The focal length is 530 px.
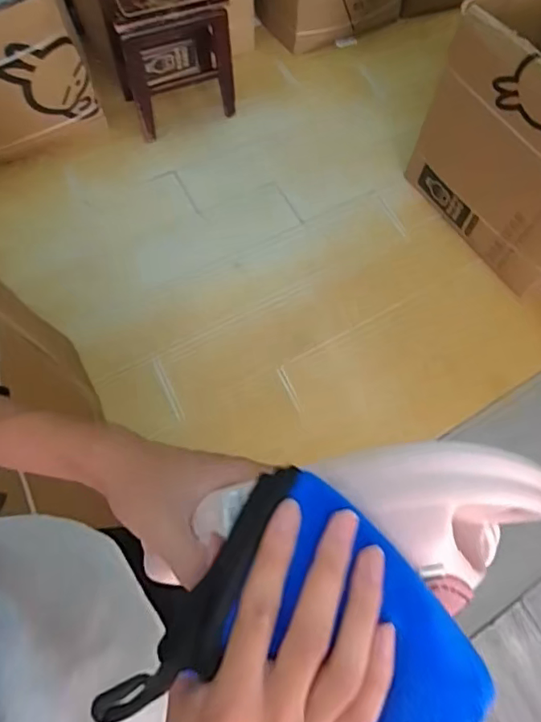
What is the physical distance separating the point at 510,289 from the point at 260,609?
1.72 m

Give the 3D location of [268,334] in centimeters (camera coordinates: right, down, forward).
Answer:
(0.0, -10.7, 174.7)

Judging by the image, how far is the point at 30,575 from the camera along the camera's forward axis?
1.610 ft

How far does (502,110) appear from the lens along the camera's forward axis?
1.33 m

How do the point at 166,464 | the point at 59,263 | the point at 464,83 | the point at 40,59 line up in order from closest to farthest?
the point at 166,464 < the point at 464,83 < the point at 40,59 < the point at 59,263

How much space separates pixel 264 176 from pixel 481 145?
811mm

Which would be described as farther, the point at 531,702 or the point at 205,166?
the point at 205,166

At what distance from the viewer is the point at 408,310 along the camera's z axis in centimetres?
167.1

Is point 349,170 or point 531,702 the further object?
point 349,170

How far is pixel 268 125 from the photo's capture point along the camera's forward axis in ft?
6.62

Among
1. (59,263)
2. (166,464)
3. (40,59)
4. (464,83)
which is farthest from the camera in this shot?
(59,263)

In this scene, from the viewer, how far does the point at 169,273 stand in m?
1.85

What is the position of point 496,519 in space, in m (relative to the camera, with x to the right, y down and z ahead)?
(0.151, 0.100, 0.368)

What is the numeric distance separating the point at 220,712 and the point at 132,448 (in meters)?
0.17

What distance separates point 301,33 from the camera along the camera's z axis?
2.08m

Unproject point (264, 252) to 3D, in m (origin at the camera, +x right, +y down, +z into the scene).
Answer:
(-0.020, -0.399, 1.858)

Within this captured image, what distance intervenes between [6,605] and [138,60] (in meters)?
2.07

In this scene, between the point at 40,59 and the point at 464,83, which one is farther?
the point at 40,59

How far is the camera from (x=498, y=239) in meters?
1.66

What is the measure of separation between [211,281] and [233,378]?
14.20 inches

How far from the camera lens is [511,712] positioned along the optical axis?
1.44 meters

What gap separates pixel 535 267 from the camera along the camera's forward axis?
5.249 ft

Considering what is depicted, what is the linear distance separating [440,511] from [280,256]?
63.22 inches
